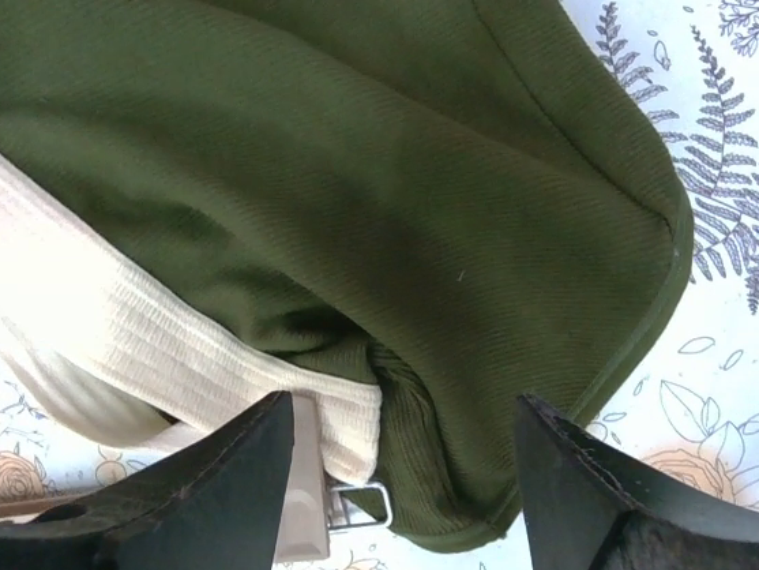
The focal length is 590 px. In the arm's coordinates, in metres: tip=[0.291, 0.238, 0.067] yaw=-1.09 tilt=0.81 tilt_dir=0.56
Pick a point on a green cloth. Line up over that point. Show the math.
Green cloth: at (372, 169)
Going straight down, the gripper lands at: (415, 377)
Gap right in the picture: about -0.014 m
Gap up in the picture: about 0.067 m
Picture right, in the arm's axes = (cos(yaw), sin(yaw)) = (cos(-1.09), sin(-1.09)) = (0.462, -0.887)
Picture up, in the arm's axes = (-sin(yaw), cos(yaw)) = (0.887, 0.462)
Move = gap right * picture right + gap up * picture up = -0.014 * (0.462, -0.887) + 0.067 * (0.887, 0.462) = (0.053, 0.043) m
New position = tip + move = (0.291, 0.238) + (0.053, 0.043) = (0.344, 0.281) m
Length of the move = sqrt(0.053^2 + 0.043^2) = 0.068 m
Lined up to begin with (within 0.02 m)? 0.068 >= 0.02, so no
